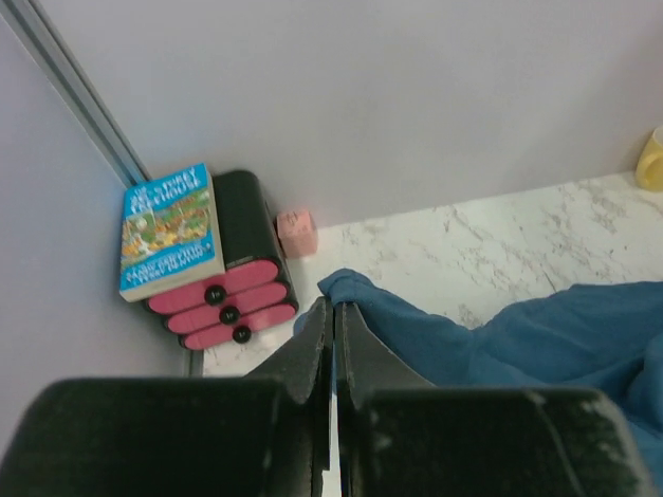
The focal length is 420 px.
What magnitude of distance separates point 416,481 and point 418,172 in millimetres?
736

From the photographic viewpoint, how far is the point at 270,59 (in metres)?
0.546

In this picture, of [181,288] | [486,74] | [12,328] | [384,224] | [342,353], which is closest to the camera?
[342,353]

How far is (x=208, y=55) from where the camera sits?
53.1cm

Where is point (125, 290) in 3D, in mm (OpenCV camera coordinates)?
(-258, 52, 520)

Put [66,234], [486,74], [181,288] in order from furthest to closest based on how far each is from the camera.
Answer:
[486,74], [181,288], [66,234]

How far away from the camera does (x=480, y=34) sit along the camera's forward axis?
1.814 ft

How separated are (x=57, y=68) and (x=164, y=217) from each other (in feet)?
0.705

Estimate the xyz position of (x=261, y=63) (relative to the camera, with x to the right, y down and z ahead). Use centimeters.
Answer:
(-9.2, -24.5, 55.0)

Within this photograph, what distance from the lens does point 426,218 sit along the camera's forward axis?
79.4 centimetres

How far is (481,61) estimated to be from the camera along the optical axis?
1.919 feet

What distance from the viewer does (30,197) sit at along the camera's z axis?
42.7cm

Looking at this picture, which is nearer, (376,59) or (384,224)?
(376,59)

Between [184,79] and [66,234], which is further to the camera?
[184,79]

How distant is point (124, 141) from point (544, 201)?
732mm

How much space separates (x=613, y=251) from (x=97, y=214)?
2.644 feet

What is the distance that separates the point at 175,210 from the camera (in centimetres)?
59.1

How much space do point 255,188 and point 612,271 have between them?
60.3 cm

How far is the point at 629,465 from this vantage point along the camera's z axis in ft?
0.096

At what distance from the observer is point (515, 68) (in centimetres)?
59.9

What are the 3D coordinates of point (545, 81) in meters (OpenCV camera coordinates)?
(0.326, -0.254, 0.622)

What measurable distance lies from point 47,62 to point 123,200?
0.199m

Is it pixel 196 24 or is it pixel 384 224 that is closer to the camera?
pixel 196 24
